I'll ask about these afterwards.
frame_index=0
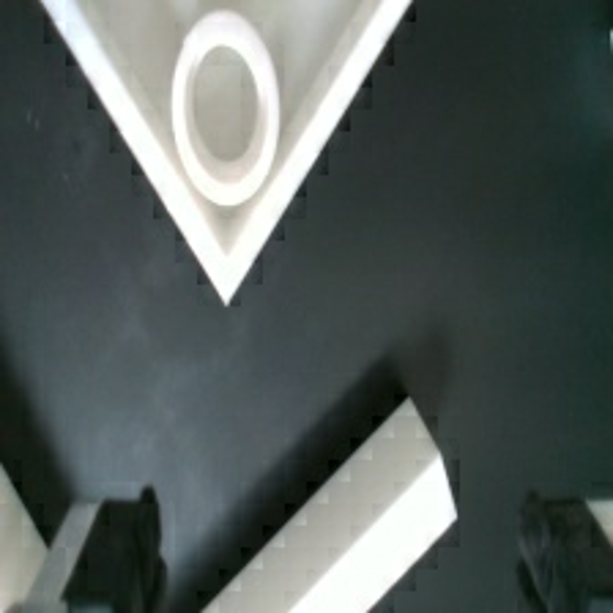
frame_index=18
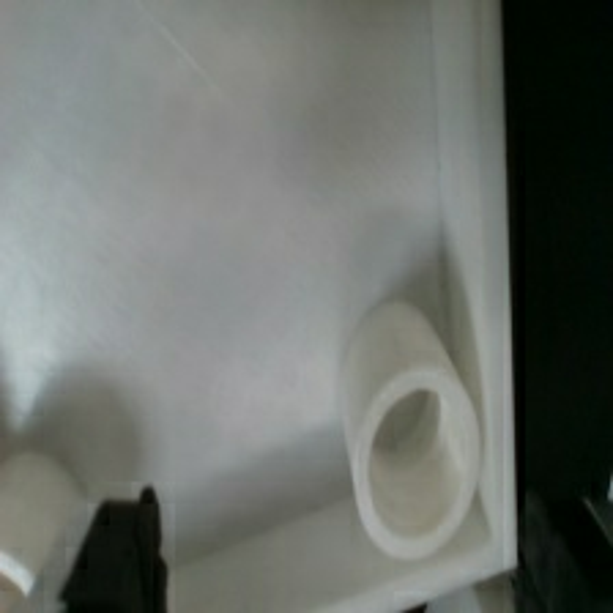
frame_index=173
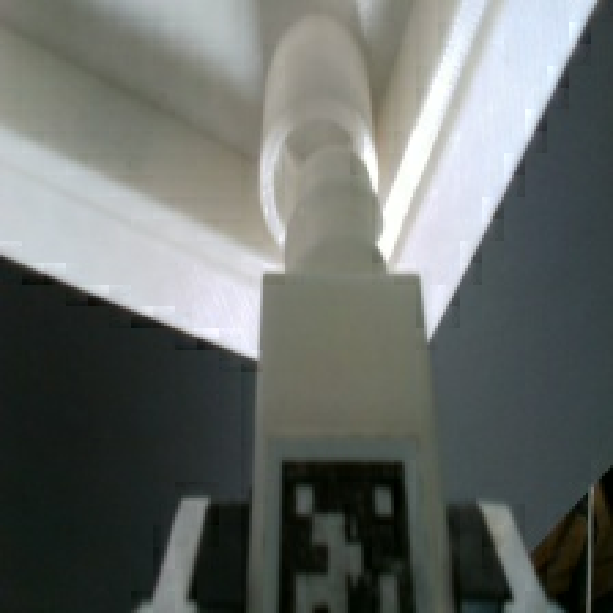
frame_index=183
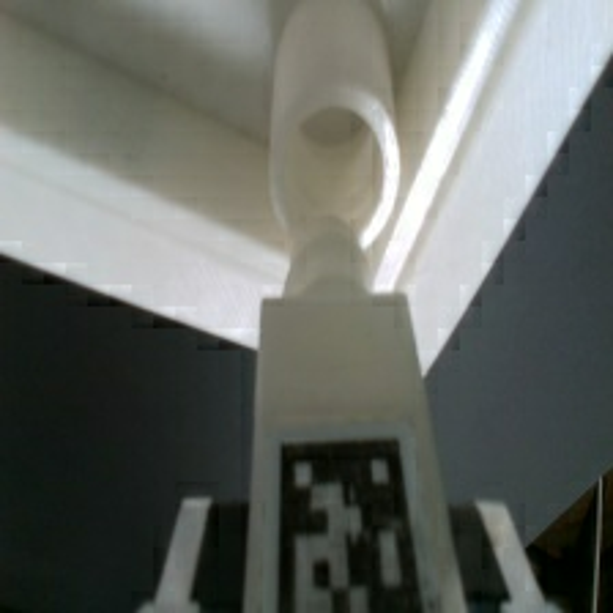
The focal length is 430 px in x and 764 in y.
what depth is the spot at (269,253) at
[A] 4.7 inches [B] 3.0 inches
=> [A]
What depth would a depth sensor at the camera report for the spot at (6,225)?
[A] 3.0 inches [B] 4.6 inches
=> [B]
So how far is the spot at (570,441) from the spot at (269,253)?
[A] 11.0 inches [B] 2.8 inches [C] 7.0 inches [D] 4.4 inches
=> [C]
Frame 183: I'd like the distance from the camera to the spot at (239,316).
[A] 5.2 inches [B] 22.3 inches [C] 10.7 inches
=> [A]
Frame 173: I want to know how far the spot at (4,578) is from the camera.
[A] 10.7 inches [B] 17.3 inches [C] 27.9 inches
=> [A]
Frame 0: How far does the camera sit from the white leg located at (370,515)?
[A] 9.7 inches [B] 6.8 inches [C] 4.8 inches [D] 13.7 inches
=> [B]
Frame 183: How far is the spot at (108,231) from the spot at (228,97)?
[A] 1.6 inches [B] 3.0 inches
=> [A]
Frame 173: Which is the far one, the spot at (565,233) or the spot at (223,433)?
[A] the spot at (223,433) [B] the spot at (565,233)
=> [A]
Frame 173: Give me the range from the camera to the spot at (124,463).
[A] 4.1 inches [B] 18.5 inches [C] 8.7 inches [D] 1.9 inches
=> [C]
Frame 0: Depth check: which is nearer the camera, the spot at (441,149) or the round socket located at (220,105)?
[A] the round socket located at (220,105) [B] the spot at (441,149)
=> [A]
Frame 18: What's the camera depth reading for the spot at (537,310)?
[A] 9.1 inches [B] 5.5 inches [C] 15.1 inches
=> [B]
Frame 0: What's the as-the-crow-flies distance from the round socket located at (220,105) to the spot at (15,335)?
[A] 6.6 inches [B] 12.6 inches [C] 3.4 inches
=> [C]
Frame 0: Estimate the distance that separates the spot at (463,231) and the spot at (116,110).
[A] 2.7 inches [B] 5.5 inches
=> [B]
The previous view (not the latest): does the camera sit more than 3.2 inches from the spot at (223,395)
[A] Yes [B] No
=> [A]
